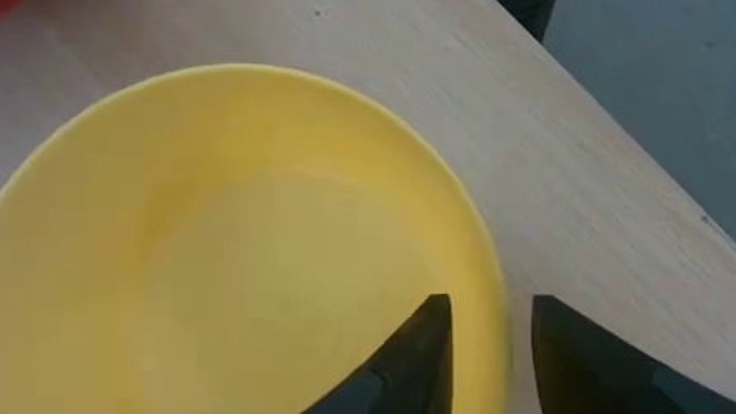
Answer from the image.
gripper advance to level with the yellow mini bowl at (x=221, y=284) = 4.0 cm
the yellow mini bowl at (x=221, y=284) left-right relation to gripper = Left
